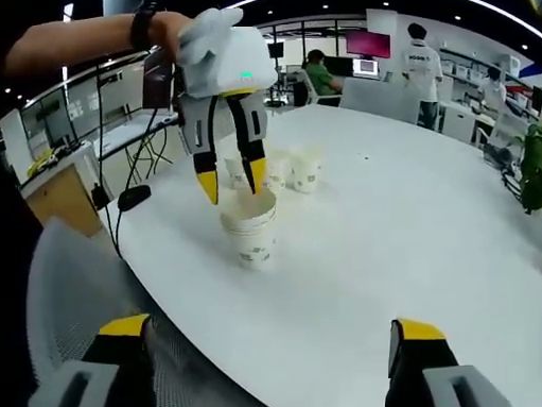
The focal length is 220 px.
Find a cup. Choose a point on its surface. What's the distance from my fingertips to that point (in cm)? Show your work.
Where the fingertips would meet: pixel (290, 301), depth ≈ 12.8 cm
Cup: pixel (249, 226), depth ≈ 25.8 cm
Ahead = object depth − fingertip depth = 25.8 − 12.8 = 13.0 cm
Right of the fingertips ≈ -3.6 cm
Down from the fingertips ≈ -3.6 cm
Total distance = √(ahead² + right² + down²) = √(13.0² + (-3.6)² + (-3.6)²) = 14.0 cm
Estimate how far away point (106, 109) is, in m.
4.086
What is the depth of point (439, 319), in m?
0.215
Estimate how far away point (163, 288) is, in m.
0.300
